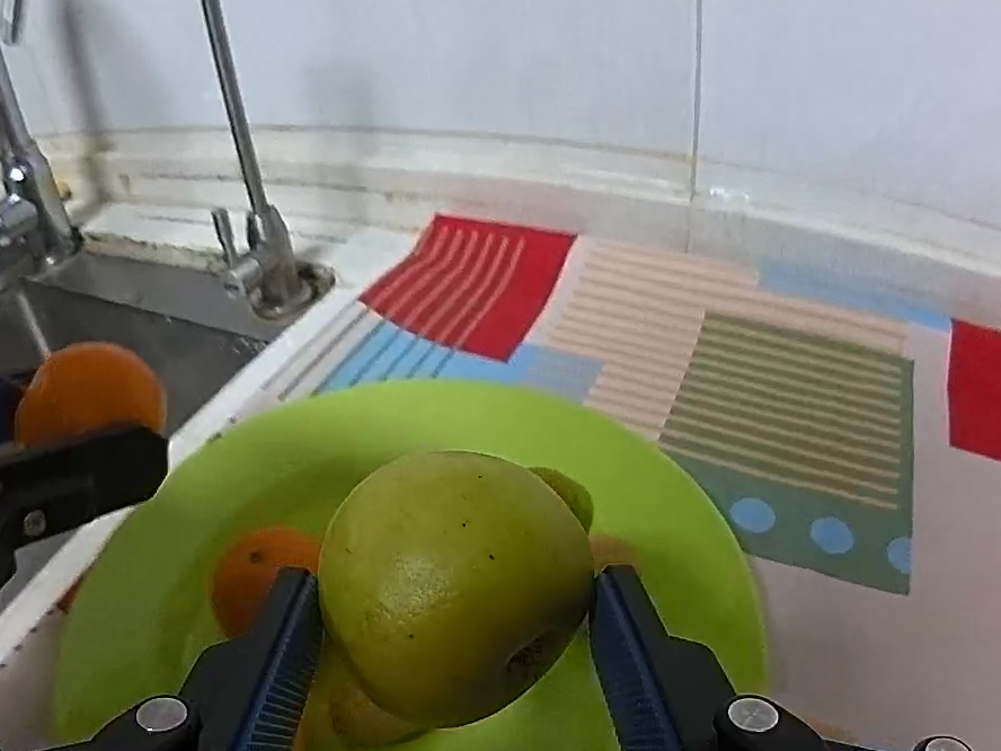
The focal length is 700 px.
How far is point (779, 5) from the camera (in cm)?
26.2
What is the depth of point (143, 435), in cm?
14.2
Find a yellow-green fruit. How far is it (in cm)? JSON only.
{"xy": [454, 562], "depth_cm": 10.0}
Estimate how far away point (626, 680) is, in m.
0.093
